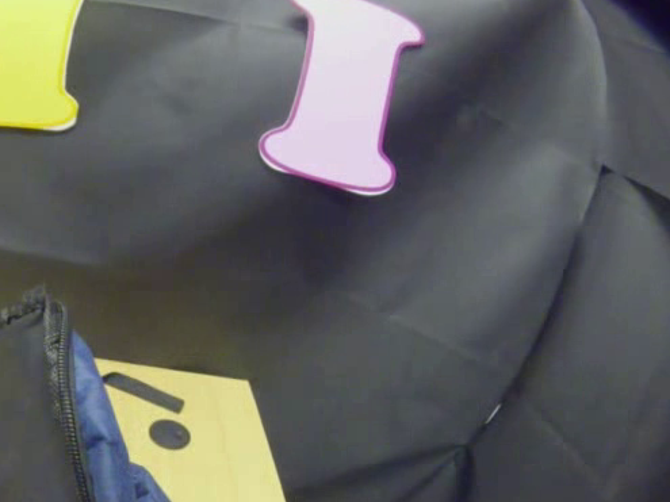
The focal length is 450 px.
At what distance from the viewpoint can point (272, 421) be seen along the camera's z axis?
70.7 cm

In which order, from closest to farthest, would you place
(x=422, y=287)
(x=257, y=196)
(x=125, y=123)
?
(x=125, y=123) → (x=257, y=196) → (x=422, y=287)

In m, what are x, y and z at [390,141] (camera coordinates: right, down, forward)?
(0.085, -0.162, 0.574)

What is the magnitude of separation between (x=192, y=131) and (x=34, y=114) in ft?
0.64

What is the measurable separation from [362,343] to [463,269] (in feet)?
0.67

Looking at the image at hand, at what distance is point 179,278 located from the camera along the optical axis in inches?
22.51

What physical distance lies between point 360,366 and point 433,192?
0.32 meters

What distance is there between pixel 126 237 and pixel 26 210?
137 mm

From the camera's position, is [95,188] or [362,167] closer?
[95,188]

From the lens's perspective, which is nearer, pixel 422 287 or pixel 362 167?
pixel 362 167

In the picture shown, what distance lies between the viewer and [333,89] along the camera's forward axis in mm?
526

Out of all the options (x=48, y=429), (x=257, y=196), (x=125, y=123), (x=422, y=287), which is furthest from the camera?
(x=422, y=287)

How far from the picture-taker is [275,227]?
0.58 metres

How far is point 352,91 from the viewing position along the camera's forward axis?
1.747 ft

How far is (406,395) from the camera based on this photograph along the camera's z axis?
2.285ft

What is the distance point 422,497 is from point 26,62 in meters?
1.01

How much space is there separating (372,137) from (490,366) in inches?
16.86

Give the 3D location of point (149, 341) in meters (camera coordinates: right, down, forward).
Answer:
(-0.275, 0.150, 0.609)

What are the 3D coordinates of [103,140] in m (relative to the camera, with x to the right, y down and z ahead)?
(-0.252, -0.166, 0.480)

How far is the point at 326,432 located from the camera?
0.71 m

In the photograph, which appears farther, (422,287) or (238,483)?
(422,287)

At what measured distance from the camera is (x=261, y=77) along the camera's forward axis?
1.655ft

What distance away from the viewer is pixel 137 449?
1.491 ft
